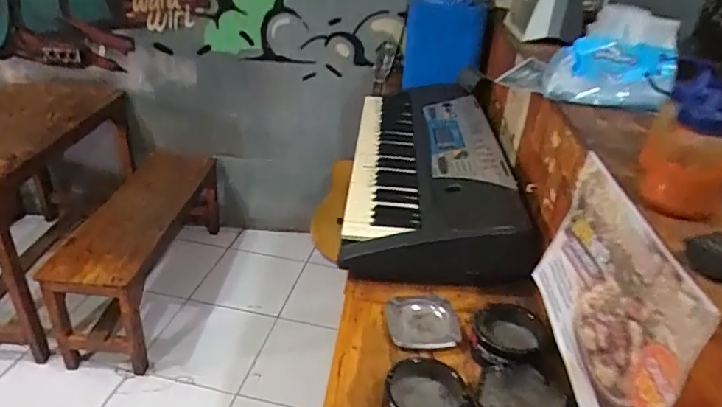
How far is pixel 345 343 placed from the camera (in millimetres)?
754

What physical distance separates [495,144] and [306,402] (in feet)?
3.765

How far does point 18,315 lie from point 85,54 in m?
1.159

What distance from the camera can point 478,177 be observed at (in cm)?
99.6

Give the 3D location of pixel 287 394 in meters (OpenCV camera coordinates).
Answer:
(-0.256, 0.665, 1.753)

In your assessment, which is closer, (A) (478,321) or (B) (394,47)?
(A) (478,321)

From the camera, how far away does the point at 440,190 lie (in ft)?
3.313

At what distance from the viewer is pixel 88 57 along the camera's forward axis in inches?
87.52

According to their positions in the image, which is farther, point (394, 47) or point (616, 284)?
point (394, 47)

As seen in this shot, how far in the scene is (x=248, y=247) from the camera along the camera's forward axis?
2459 mm

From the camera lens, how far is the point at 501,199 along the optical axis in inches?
38.76

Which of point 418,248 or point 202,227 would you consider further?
point 202,227

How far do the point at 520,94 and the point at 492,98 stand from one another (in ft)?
0.825

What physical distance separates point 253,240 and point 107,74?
988mm

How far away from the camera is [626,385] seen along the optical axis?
50.0 cm

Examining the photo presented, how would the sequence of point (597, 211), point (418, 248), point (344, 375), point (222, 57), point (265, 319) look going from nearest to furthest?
point (597, 211) → point (344, 375) → point (418, 248) → point (265, 319) → point (222, 57)

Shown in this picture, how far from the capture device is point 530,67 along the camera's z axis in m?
1.052

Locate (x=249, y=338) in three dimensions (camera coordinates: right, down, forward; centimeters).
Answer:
(-44.8, 54.0, 201.8)

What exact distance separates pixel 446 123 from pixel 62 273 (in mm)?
1237

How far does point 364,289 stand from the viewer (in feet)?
2.855

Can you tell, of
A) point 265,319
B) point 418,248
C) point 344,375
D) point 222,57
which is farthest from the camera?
point 222,57

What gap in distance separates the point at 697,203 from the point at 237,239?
217.0cm

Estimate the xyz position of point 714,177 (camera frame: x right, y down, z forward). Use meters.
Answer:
(0.351, -0.026, 0.498)
